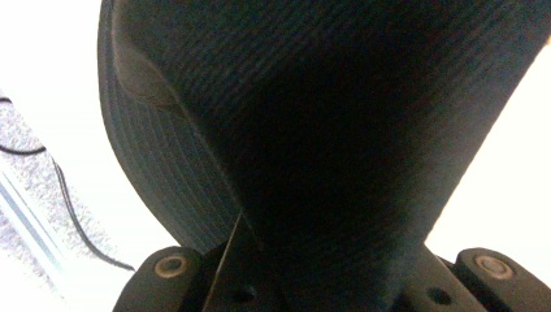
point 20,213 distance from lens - 81.7cm
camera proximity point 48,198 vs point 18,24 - point 18,24
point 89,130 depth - 20.5cm
